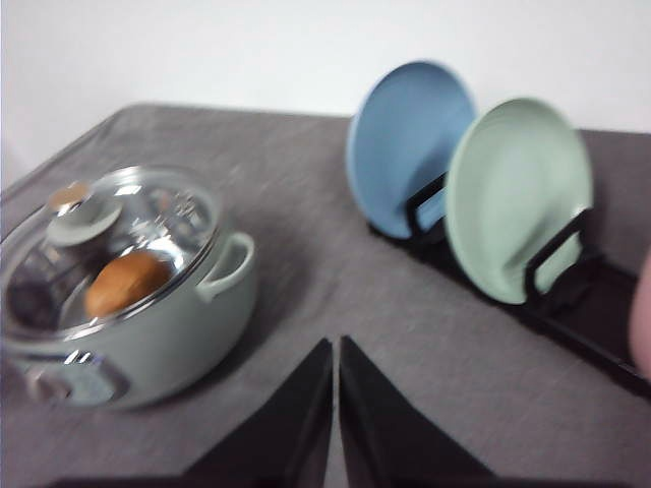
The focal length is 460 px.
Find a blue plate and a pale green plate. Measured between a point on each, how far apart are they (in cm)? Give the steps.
Blue plate: pixel (408, 127), depth ≈ 53.9 cm
Pale green plate: pixel (519, 182), depth ≈ 47.3 cm
Gap across the image ≈ 12.6 cm
Depth gap = 53.9 - 47.3 = 6.6 cm
Distance = sqrt(gap across the image^2 + depth gap^2) = sqrt(12.6^2 + 6.6^2) = 14.2 cm
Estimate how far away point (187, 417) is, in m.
0.451
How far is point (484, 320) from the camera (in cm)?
47.4
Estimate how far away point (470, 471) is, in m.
0.069
